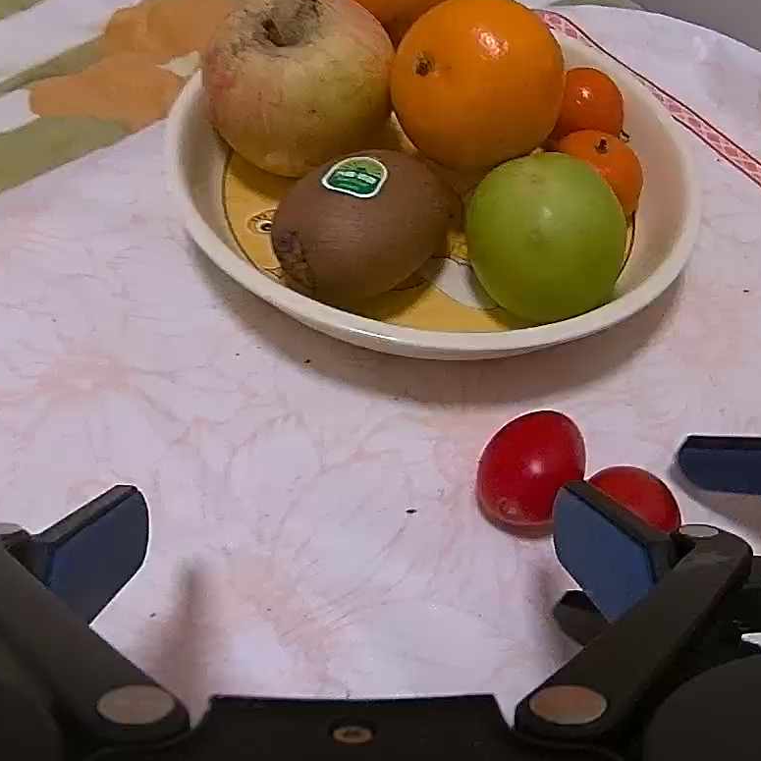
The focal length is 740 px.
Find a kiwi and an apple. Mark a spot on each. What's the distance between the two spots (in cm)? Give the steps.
Kiwi: at (362, 220), depth ≈ 21.7 cm
Apple: at (548, 225), depth ≈ 21.2 cm
Offset across the image ≈ 5.5 cm
Depth offset = 21.7 − 21.2 = 0.5 cm
Total distance = √(offset across the image² + depth offset²) = √(5.5² + 0.5²) = 5.5 cm
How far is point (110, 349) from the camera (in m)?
0.235
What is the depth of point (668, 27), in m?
0.363
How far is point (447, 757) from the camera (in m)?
0.055
